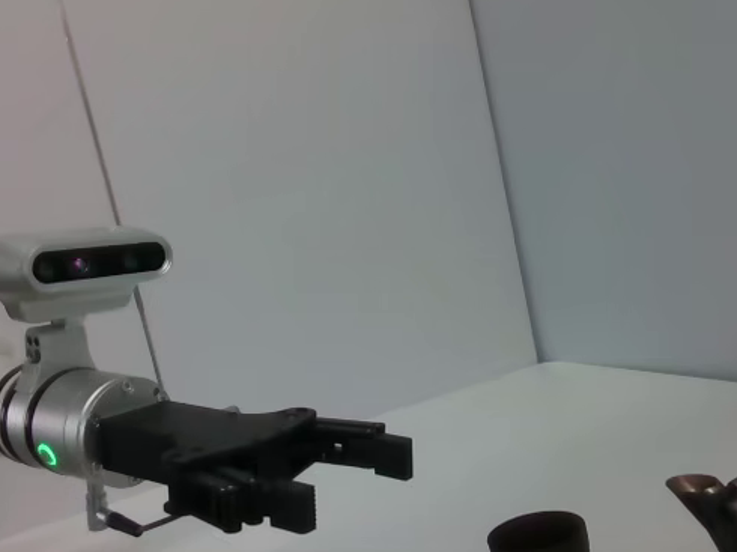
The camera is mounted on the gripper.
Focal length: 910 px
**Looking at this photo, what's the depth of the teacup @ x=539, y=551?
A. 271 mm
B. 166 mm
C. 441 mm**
C. 441 mm

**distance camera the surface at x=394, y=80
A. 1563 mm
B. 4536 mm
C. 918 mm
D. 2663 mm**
C. 918 mm

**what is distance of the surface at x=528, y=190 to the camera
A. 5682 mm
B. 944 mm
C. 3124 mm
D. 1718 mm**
B. 944 mm

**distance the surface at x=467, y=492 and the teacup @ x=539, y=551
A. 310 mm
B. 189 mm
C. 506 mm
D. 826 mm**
B. 189 mm

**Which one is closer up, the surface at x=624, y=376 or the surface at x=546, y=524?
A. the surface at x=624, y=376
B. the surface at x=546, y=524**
B. the surface at x=546, y=524

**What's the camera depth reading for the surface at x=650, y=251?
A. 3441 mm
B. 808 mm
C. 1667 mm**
B. 808 mm

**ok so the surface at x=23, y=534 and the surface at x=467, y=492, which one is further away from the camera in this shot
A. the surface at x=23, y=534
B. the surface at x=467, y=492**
A. the surface at x=23, y=534

